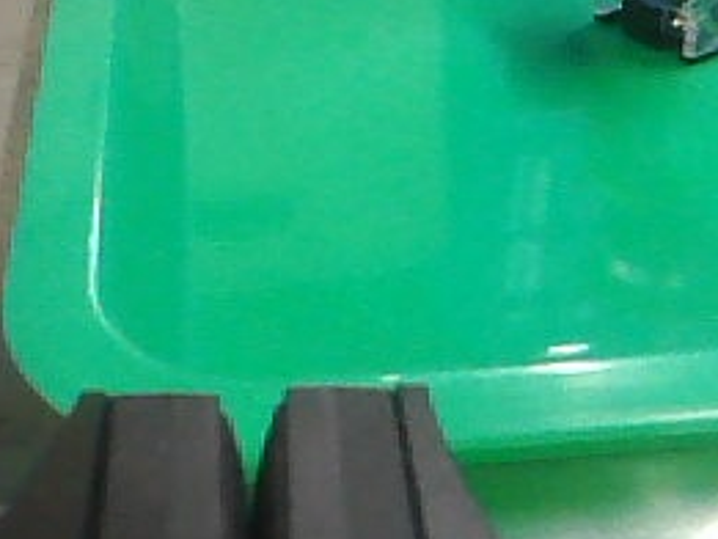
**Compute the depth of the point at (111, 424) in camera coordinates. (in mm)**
105

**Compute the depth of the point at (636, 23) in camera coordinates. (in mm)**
297

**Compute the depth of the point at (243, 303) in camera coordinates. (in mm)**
229

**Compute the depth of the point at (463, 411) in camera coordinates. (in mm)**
167

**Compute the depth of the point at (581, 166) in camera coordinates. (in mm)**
261

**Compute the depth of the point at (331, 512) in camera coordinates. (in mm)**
93

